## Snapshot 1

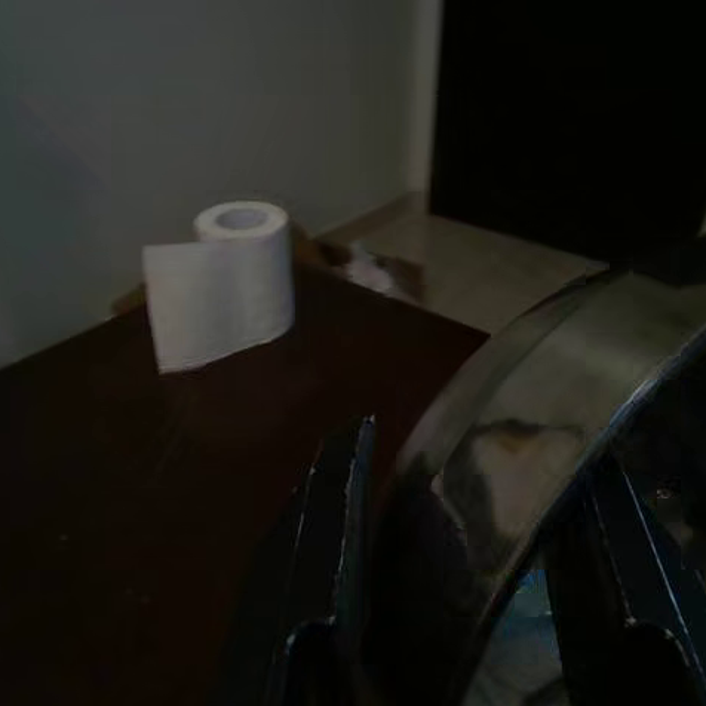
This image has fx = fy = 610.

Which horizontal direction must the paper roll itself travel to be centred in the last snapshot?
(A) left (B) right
B
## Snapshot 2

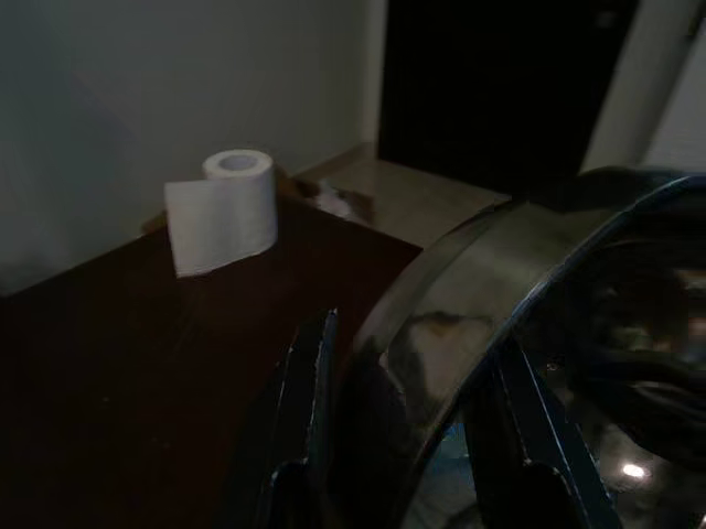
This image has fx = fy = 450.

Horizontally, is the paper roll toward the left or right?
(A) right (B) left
B
